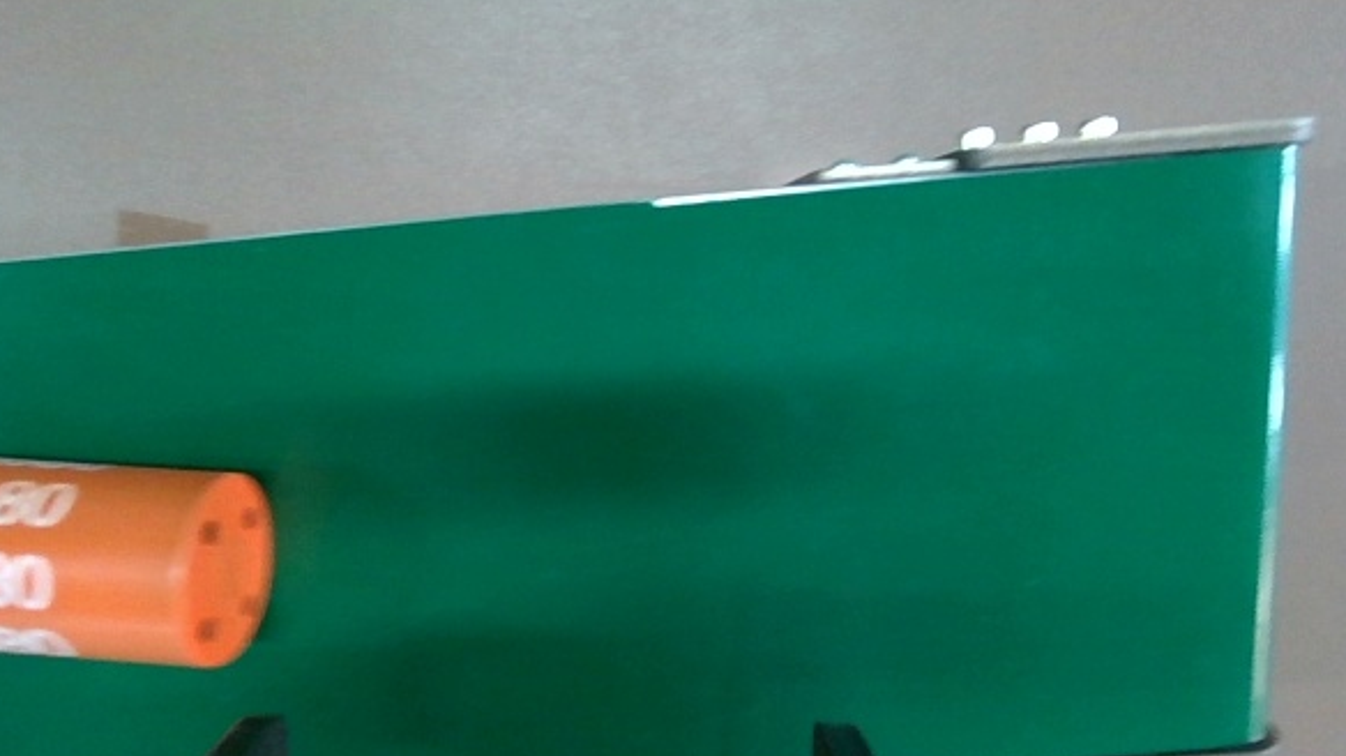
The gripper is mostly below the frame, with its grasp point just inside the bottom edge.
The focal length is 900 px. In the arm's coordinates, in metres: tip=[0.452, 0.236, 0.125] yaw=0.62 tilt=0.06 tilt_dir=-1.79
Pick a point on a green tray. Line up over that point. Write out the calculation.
Green tray: pixel (648, 487)
Going straight down, the gripper lands at: (581, 621)
Offset right in the picture ≈ 0.017 m
Offset up in the picture ≈ 0.034 m
Picture right, in the arm's axes = (cos(yaw), sin(yaw)) = (cos(0.62), sin(0.62)) = (0.814, 0.581)
Picture up, in the arm's axes = (-sin(yaw), cos(yaw)) = (-0.581, 0.814)
Move = offset right · picture right + offset up · picture up = 0.017 · (0.814, 0.581) + 0.034 · (-0.581, 0.814) = (-0.006, 0.038) m
Goal = tip + move = (0.452, 0.236) + (-0.006, 0.038) = (0.446, 0.274) m
Length of the move = √((-0.006)² + 0.038²) = 0.038 m
Lined up before moving (within 0.02 m)? 0.038 ≥ 0.02, so no
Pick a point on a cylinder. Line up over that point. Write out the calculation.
Cylinder: pixel (137, 565)
Going straight down, the gripper lands at: (581, 621)
Offset right in the picture ≈ -0.092 m
Offset up in the picture ≈ 0.026 m
Picture right, in the arm's axes = (cos(yaw), sin(yaw)) = (cos(0.62), sin(0.62)) = (0.814, 0.581)
Picture up, in the arm's axes = (-sin(yaw), cos(yaw)) = (-0.581, 0.814)
Move = offset right · picture right + offset up · picture up = -0.092 · (0.814, 0.581) + 0.026 · (-0.581, 0.814) = (-0.090, -0.032) m
Goal = tip + move = (0.452, 0.236) + (-0.090, -0.032) = (0.362, 0.204) m
Length of the move = √((-0.090)² + (-0.032)²) = 0.096 m
Lined up before moving (within 0.02 m)? 0.096 ≥ 0.02, so no
